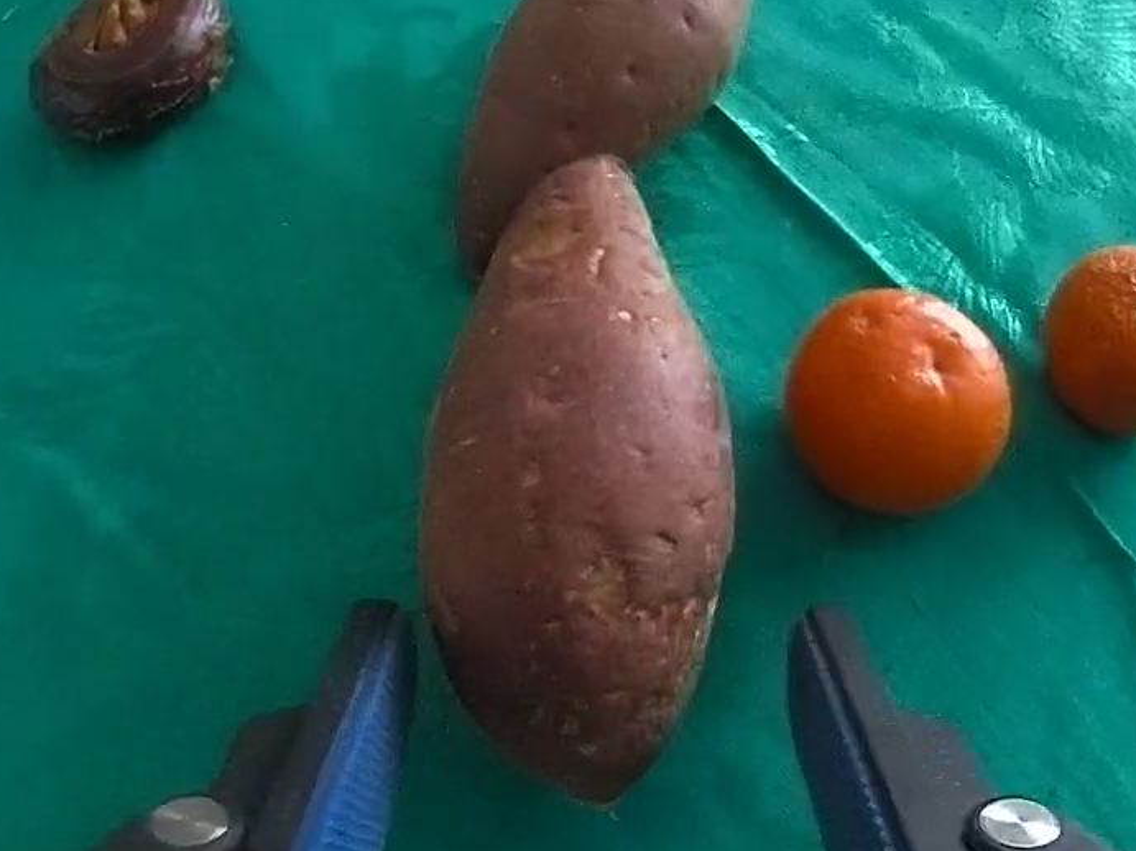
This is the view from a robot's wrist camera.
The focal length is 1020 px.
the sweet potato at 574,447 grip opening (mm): 37
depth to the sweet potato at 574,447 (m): 0.114
